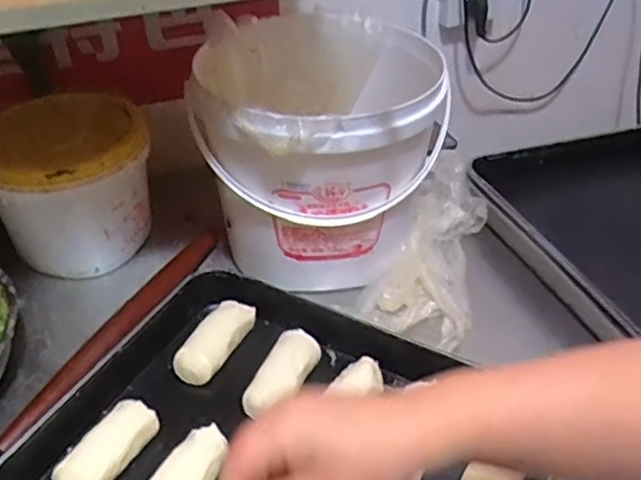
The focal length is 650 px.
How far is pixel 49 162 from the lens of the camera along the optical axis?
2.309 feet

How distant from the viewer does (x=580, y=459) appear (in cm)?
34.3

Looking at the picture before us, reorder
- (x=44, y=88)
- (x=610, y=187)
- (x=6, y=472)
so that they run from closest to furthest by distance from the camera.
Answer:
(x=6, y=472), (x=44, y=88), (x=610, y=187)

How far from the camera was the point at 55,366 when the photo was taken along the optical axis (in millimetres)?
663

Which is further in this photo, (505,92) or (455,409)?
(505,92)

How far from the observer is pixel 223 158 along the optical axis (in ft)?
2.175

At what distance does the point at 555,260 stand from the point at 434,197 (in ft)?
0.607

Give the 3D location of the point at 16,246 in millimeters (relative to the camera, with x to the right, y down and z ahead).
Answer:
(-361, 7, 767)

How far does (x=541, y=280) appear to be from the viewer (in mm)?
773

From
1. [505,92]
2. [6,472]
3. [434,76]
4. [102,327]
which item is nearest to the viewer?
[6,472]

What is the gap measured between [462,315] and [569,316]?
0.134 m

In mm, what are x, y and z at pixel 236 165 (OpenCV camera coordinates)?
(-85, -75, 655)

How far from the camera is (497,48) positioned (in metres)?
1.000

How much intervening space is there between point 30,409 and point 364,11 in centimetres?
57.5

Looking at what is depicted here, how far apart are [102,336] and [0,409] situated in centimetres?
11.3

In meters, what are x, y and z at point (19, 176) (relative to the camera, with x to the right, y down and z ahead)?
(-0.308, -0.064, 0.659)

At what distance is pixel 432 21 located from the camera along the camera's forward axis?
98.0cm

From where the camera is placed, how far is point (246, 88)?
2.317 ft

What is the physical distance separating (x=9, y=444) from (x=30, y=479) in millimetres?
41

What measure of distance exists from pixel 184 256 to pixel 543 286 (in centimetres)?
42.4

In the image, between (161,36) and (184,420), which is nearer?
(184,420)

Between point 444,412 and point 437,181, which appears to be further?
point 437,181

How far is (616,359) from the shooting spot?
0.354m
